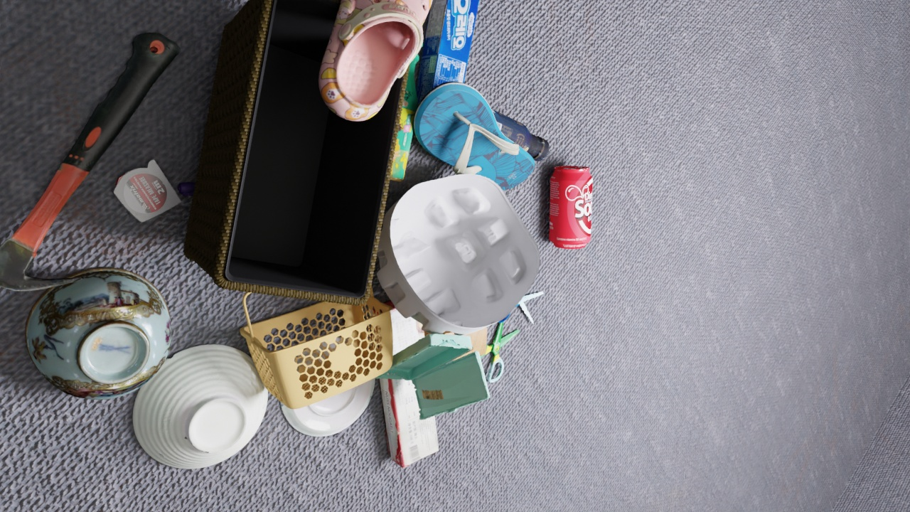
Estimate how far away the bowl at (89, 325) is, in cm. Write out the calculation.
Edge pixels: (25, 332), (171, 332)
Real span ≈ 17.0 cm
Span in the image = 171 − 25 = 146 px
Focal length ≈ 650 px
Distance = focal length × real span / span in the image = 650 × 17.0 / 146 = 75.7 cm
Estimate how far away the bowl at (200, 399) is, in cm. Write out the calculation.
Edge pixels: (133, 406), (267, 406)
Real span ≈ 17.6 cm
Span in the image = 267 − 133 = 134 px
Distance = focal length × real span / span in the image = 650 × 17.6 / 134 = 85.4 cm
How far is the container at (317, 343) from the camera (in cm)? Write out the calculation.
Edge pixels: (240, 333), (392, 333)
Real span ≈ 20.8 cm
Span in the image = 392 − 240 = 152 px
Distance = focal length × real span / span in the image = 650 × 20.8 / 152 = 88.9 cm
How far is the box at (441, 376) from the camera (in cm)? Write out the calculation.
Edge pixels: (380, 377), (472, 345)
Real span ≈ 13.8 cm
Span in the image = √((472 − 380)² + (377 − 345)²) = 97 px
Distance = focal length × real span / span in the image = 650 × 13.8 / 97 = 92.5 cm
